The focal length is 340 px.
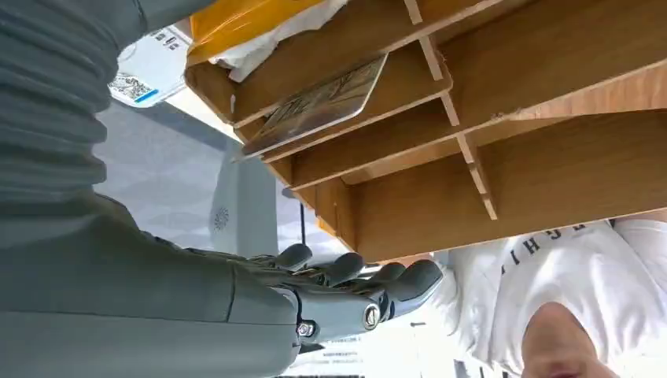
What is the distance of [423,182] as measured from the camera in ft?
0.773

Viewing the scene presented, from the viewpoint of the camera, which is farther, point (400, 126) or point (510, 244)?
point (510, 244)

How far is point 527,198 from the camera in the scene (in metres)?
0.200

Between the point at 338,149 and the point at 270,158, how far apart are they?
3.8 cm

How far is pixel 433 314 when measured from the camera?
75.3 cm

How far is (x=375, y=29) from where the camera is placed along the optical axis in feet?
0.449

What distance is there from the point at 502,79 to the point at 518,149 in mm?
74

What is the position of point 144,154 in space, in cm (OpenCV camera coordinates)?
(-103.7, -20.0, 185.0)

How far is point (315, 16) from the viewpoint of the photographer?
14.3cm

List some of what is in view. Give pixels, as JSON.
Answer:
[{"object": "card", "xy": [318, 106]}]

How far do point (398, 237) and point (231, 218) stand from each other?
3.781 ft

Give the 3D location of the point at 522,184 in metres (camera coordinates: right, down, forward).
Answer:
(0.113, -0.004, 0.203)

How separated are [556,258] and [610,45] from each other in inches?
26.47

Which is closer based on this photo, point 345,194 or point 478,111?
point 478,111

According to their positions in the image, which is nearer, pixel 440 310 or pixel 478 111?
pixel 478 111

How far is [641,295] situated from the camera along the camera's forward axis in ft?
2.065

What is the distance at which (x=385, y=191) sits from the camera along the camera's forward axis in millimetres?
248

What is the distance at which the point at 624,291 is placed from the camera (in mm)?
633
